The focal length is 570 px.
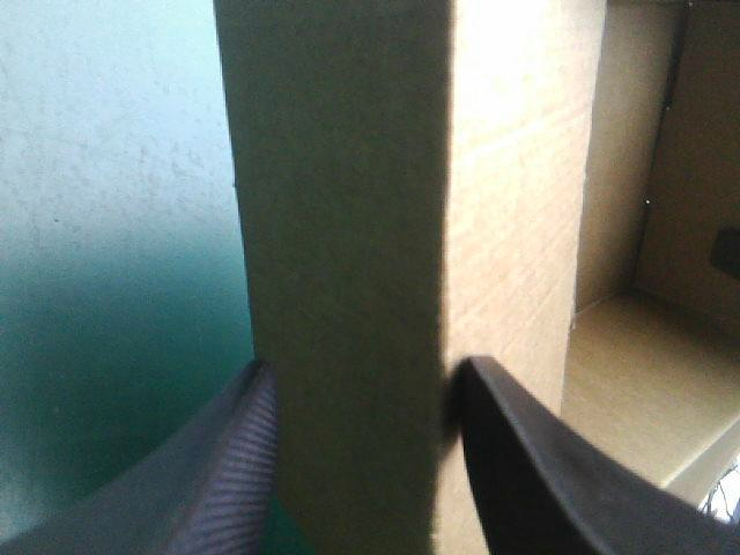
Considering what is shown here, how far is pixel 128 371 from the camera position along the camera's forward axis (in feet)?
1.005

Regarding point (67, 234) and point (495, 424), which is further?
point (67, 234)

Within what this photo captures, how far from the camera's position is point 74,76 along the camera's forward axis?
1.053 ft

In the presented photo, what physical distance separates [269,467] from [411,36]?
8.3 centimetres

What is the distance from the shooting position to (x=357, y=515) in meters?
0.144

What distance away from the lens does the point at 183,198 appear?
0.352m

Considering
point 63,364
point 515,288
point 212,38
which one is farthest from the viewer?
point 212,38

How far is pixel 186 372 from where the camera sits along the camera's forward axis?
32.9cm

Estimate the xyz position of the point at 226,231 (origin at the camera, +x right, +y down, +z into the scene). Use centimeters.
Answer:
(-9.0, -1.1, 36.8)

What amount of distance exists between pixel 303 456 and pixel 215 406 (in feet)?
0.231

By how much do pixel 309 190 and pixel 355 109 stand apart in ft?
0.078

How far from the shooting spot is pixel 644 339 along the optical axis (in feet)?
0.966

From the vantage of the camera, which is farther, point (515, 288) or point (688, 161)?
point (688, 161)

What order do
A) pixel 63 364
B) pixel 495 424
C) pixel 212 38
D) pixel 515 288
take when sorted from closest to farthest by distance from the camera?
pixel 495 424
pixel 515 288
pixel 63 364
pixel 212 38

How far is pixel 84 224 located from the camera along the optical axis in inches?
12.08

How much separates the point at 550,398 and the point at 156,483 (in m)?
0.138

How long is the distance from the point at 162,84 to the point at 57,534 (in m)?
0.339

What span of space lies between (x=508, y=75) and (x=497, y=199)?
0.077 ft

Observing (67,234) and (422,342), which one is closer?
(422,342)

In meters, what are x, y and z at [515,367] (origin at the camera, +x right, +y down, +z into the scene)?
(0.037, 0.030, 0.143)

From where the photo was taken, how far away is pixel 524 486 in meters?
0.080

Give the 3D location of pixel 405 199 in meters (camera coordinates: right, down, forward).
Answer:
(0.007, -0.009, 0.102)

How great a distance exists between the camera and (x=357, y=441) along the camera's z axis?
0.135 m
